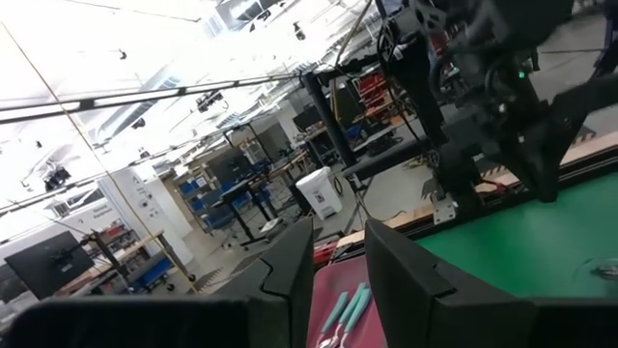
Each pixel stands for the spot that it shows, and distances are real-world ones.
The direct distance between the spot at (520, 272) and the spot at (101, 31) works out to 4.05 meters.
Along the camera's viewing axis, the spot at (38, 38) is 2.86 meters out.
From the lens, the spot at (101, 31) is about 3.20 meters away.
The distance from the camera to the spot at (352, 67) is 1.23 meters.
The spot at (280, 222) has a depth from the camera of 4.87 meters.
The distance separating the spot at (54, 23) and the spot at (38, 38) is roughly 0.21 meters.
